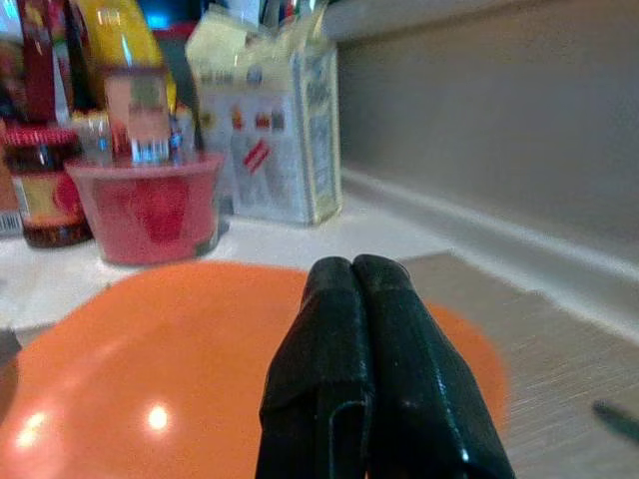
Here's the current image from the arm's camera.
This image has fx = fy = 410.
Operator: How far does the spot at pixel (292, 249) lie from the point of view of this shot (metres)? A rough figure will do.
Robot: 0.39 m
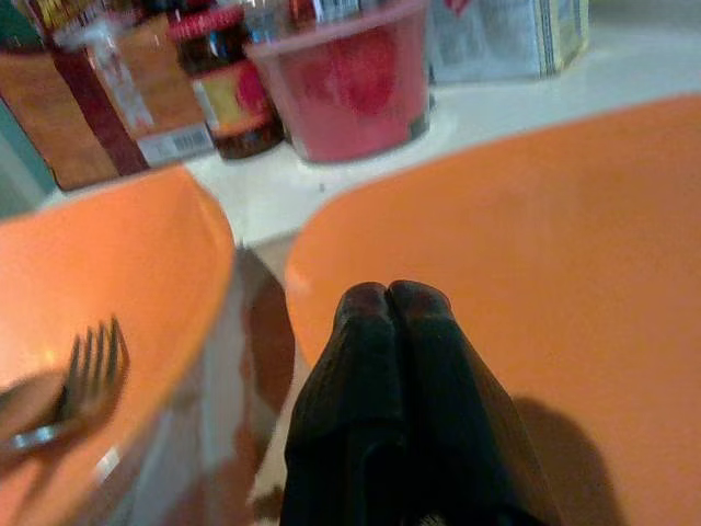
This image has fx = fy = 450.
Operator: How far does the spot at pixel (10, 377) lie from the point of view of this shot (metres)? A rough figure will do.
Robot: 0.18 m
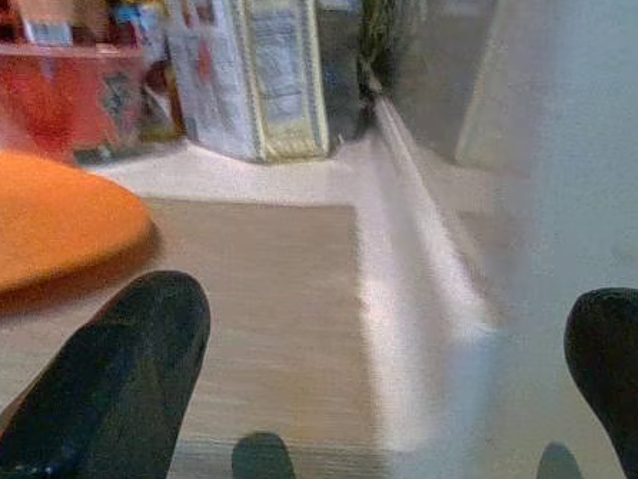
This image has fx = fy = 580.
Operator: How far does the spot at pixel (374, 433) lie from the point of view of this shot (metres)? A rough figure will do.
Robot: 0.16 m
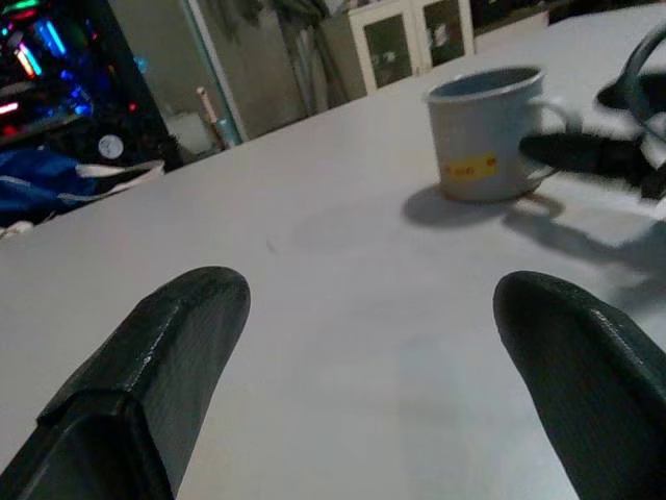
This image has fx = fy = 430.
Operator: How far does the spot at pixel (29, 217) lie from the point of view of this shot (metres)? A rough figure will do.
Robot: 0.79 m
